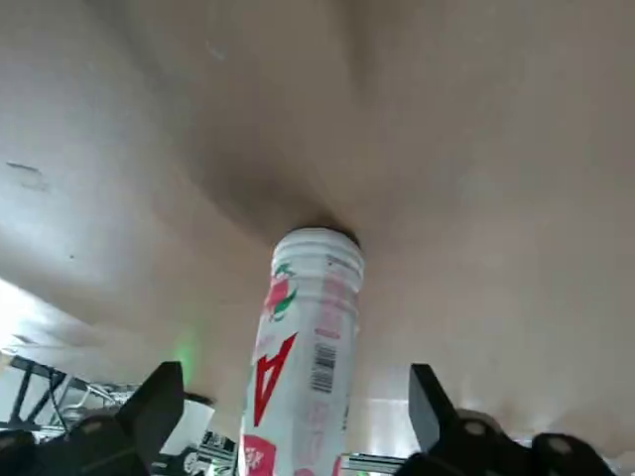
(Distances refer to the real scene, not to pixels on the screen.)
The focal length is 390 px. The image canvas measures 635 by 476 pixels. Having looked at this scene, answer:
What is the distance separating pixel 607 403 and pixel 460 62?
56.9cm

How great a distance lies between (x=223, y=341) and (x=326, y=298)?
29.7cm

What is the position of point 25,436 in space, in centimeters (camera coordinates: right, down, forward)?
(-7.1, 4.7, 9.3)

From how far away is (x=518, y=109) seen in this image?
17.6 cm

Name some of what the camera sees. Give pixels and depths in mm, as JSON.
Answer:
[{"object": "bottle", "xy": [303, 337], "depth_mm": 220}]

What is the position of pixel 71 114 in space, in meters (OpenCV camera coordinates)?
(-0.136, -0.071, 0.209)

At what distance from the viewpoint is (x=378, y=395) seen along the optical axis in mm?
619

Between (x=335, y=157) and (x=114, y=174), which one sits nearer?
(x=335, y=157)

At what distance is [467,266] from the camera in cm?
28.5

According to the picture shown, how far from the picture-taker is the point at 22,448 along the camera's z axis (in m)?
0.090

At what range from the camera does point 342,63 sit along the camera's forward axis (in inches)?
6.61

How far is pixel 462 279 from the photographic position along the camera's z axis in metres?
0.301

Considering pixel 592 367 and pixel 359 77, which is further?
pixel 592 367

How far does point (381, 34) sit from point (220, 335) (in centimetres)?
40.2

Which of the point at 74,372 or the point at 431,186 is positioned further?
the point at 74,372

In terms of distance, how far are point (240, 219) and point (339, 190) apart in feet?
0.257

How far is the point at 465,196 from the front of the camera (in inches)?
8.90

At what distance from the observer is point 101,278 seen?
0.376 meters
